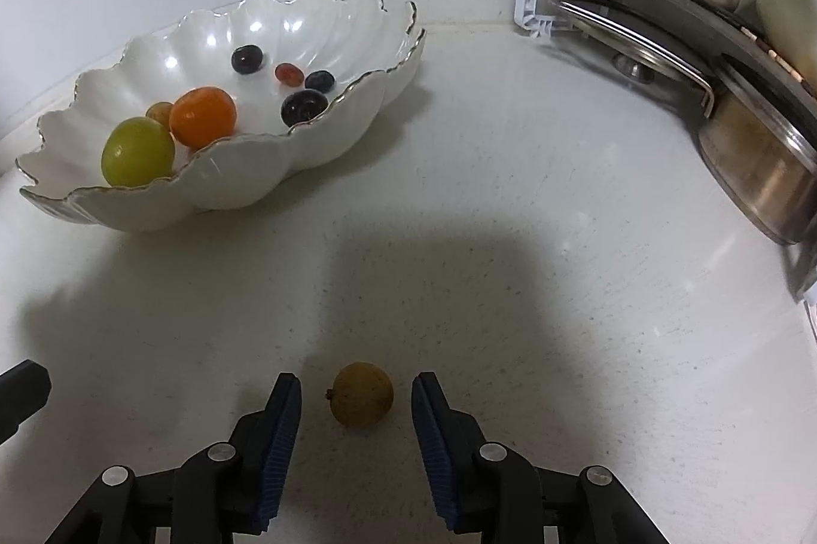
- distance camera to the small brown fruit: 11.8 centimeters.
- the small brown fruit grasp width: 2.4 centimeters.
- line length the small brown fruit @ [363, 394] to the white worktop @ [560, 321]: 9.2 centimeters.
